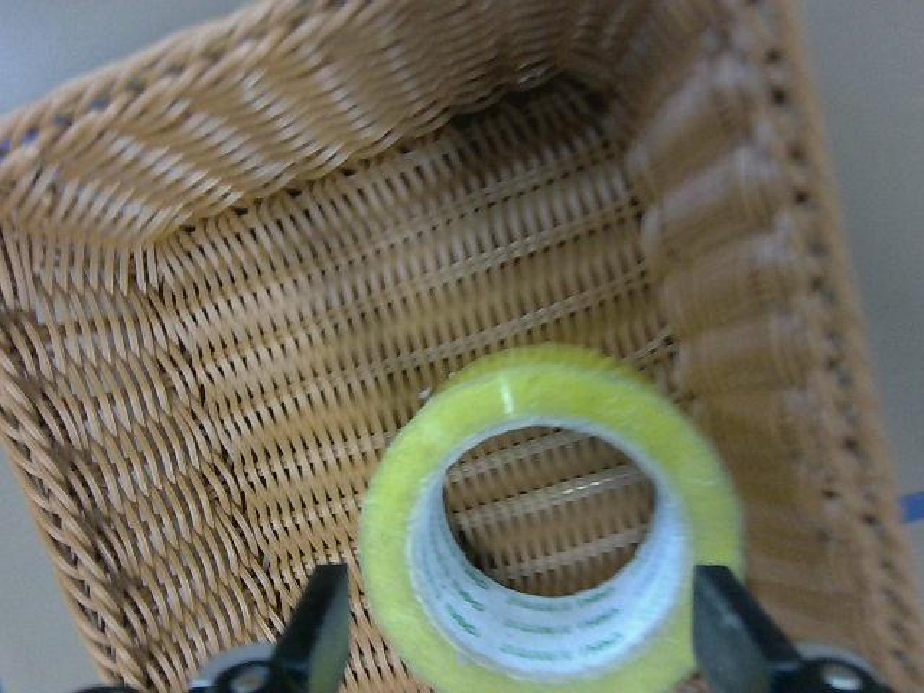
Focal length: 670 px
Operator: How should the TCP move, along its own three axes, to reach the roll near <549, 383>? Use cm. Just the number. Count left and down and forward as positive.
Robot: [-1.3, -4.2, 4.8]
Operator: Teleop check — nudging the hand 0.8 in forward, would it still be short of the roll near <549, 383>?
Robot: Yes.
